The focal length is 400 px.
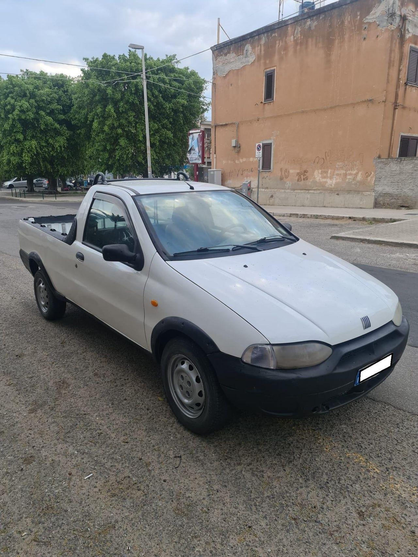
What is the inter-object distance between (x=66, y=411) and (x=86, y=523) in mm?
1145

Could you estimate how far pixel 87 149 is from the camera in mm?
33562

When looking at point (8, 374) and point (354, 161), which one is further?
point (354, 161)

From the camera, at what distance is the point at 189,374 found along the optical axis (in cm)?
274

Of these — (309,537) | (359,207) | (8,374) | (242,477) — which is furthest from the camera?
(359,207)

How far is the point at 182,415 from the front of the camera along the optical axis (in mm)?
2867

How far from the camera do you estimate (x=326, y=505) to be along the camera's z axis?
2.23m

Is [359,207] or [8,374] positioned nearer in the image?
[8,374]

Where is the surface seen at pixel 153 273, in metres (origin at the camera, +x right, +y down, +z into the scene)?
(-0.41, -0.03, 2.97)

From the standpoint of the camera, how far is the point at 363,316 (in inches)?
103

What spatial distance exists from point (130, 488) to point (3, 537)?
0.67 m

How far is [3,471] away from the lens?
8.27 feet

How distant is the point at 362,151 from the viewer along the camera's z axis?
58.5ft

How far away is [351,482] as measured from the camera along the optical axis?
238 centimetres

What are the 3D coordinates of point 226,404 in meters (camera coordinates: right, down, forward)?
(0.11, 0.80, 2.58)

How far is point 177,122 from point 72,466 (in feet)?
102

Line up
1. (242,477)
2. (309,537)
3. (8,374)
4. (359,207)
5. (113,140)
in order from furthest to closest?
(113,140)
(359,207)
(8,374)
(242,477)
(309,537)

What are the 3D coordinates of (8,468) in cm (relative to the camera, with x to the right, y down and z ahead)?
(-126, 120, 255)

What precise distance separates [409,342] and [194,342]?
273 centimetres

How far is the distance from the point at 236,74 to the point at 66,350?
22327 mm

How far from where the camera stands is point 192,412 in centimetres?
283

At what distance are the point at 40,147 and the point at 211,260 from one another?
3433 cm

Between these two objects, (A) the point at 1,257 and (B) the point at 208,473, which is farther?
(A) the point at 1,257
